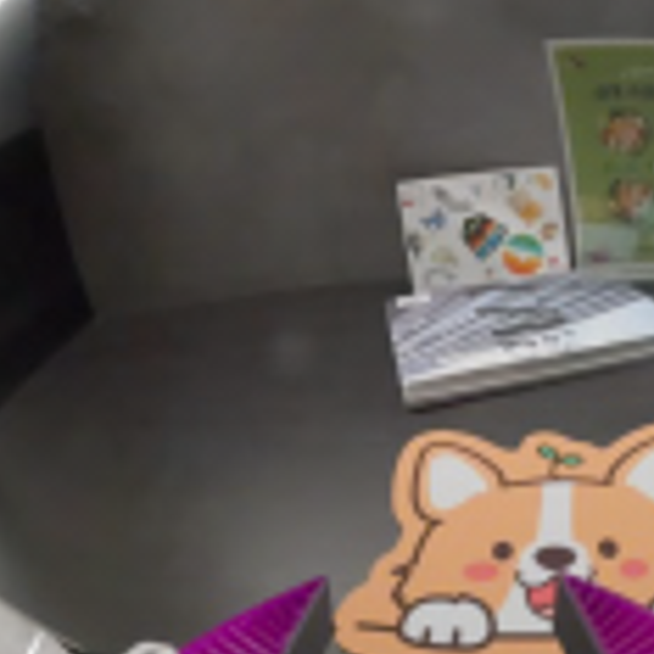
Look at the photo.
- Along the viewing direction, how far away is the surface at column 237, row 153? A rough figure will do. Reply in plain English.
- The depth is 72 cm.
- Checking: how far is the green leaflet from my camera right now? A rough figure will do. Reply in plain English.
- The green leaflet sits about 45 cm away.
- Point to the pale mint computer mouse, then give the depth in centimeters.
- This photo doesn't show any pale mint computer mouse.
